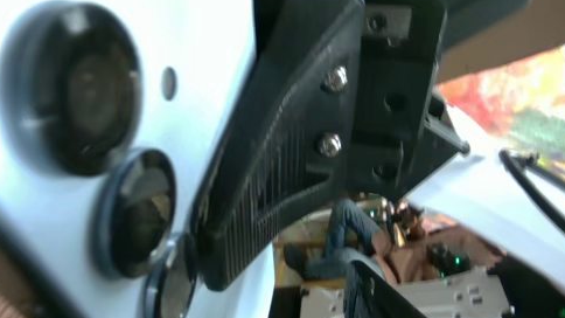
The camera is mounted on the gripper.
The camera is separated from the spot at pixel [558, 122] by 233.0 cm.
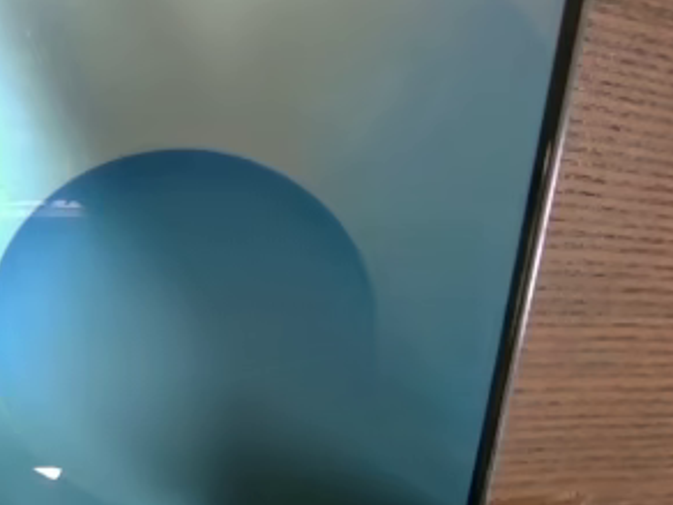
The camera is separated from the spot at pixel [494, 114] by 7.5 cm.
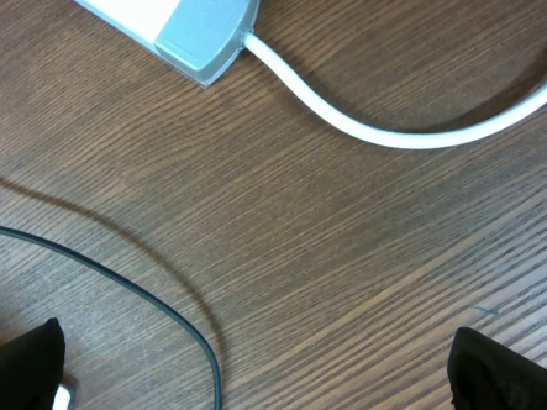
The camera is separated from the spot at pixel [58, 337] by 9.4 cm.
